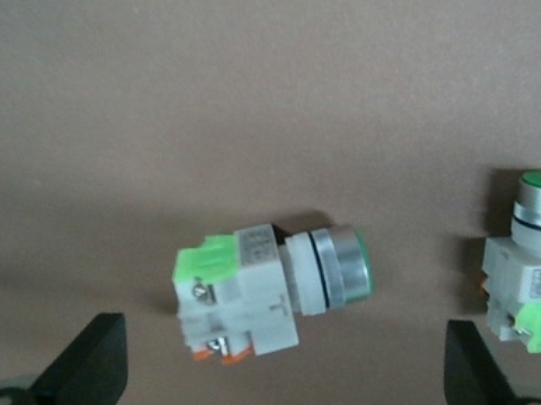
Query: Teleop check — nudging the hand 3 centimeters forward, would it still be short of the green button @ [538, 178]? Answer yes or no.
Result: yes
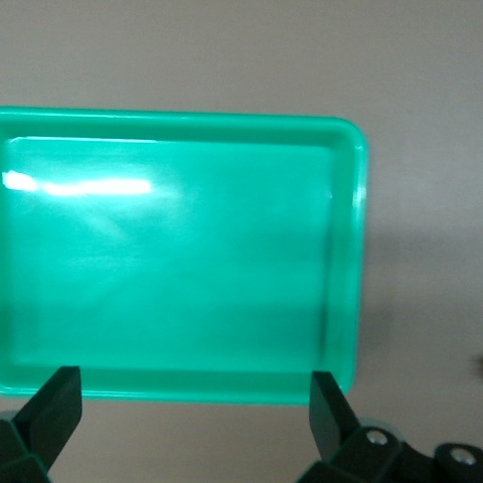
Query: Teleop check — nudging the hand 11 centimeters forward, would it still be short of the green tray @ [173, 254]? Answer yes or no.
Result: yes
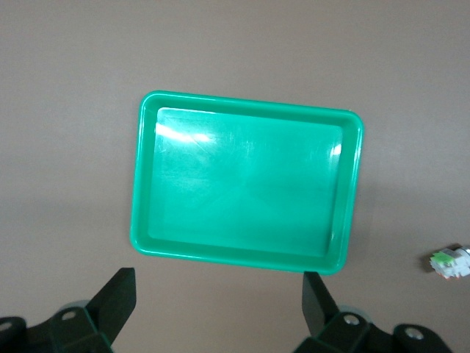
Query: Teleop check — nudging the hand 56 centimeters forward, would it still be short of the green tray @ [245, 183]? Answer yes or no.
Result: no
